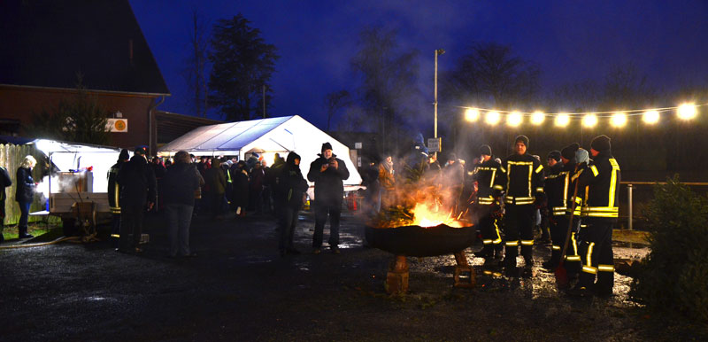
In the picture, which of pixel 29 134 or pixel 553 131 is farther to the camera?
pixel 553 131

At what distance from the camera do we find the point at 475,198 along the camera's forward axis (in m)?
10.3

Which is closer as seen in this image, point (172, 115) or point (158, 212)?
point (158, 212)

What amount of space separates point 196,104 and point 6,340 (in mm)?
44079

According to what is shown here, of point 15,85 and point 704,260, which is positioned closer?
point 704,260

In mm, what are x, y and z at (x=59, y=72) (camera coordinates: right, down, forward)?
(-13673, -4585, 25062)

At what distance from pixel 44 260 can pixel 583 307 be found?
7942 mm

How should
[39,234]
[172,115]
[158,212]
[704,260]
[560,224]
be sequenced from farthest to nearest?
[172,115], [158,212], [39,234], [560,224], [704,260]

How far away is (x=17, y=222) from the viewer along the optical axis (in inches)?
563

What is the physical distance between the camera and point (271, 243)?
10750mm

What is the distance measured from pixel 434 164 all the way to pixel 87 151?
10.1m

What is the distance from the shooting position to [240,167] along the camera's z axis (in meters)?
16.5

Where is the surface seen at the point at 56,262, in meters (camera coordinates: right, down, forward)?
(-4.69, 1.44, 8.50)

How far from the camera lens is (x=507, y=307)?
5785mm

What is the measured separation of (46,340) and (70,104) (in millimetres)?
17366

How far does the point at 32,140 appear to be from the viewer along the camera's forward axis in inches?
579

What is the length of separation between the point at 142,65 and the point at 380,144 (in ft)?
68.2

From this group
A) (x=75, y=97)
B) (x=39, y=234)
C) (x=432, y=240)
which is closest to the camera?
(x=432, y=240)

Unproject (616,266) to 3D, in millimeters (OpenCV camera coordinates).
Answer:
(3869, 1403, 7953)

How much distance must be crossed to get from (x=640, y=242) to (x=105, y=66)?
2470 cm

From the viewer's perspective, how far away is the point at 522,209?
7.83 metres

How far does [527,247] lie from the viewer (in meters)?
8.00

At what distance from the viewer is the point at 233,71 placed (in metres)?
50.4
